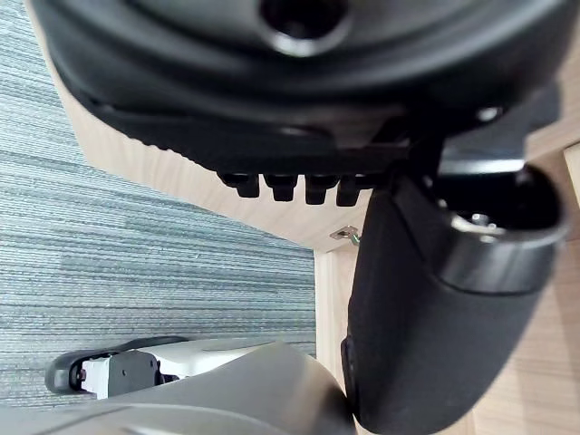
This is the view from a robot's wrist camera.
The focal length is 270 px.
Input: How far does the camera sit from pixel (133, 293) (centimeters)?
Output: Approximately 44.2 cm.
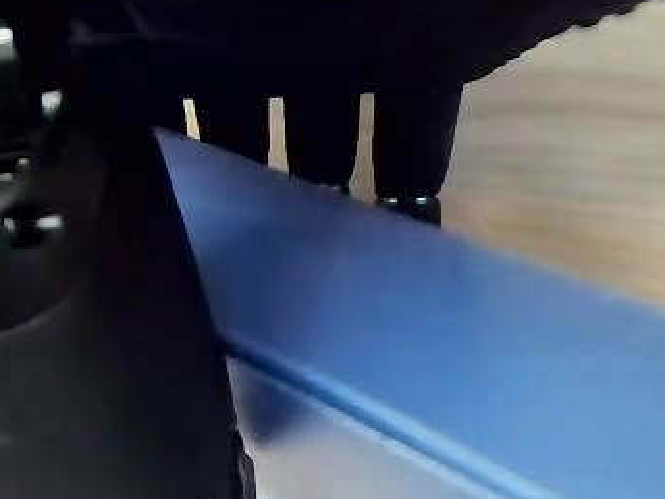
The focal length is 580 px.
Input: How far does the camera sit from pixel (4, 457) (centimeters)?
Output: Approximately 5.6 cm.
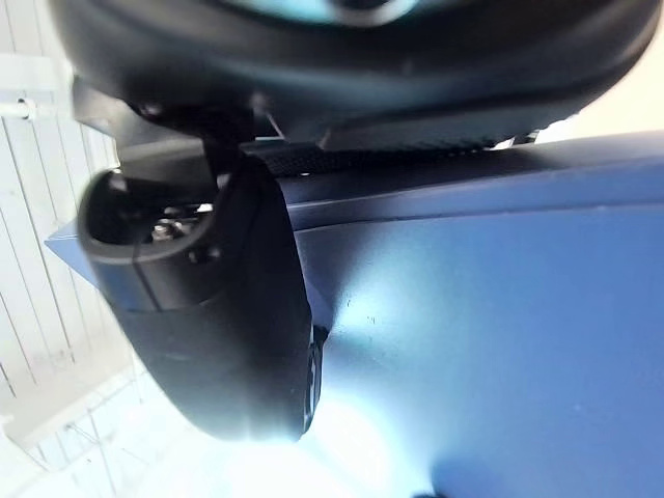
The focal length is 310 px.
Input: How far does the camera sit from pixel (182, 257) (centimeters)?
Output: Approximately 4.7 cm.
